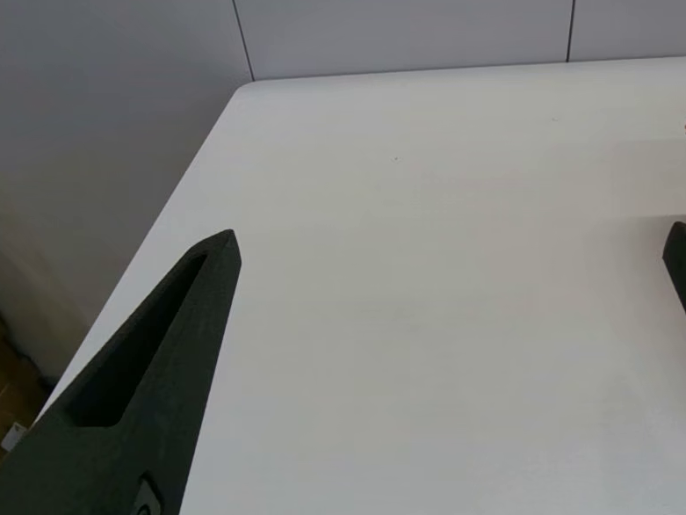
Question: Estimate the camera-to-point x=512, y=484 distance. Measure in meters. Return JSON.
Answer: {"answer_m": 0.284}

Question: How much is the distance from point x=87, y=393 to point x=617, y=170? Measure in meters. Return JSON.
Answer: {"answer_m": 0.517}

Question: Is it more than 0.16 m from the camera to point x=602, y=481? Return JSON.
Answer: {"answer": true}

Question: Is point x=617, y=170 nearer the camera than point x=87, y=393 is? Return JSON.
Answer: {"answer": false}

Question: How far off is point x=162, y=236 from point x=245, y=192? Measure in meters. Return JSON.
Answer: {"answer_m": 0.084}

